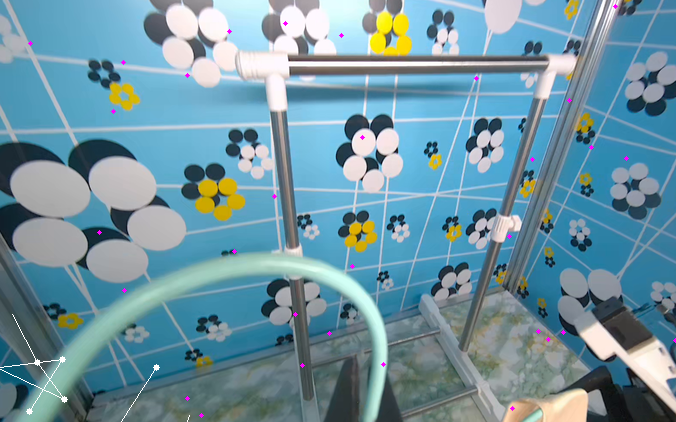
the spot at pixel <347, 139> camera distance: 61 centimeters
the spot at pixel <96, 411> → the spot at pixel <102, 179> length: 47 centimeters
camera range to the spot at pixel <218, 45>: 48 centimeters
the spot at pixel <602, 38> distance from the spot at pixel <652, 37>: 9 centimeters
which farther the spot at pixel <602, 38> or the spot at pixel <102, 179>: the spot at pixel <602, 38>
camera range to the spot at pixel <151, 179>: 53 centimeters
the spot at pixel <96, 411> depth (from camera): 64 centimeters
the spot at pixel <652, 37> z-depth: 55 centimeters
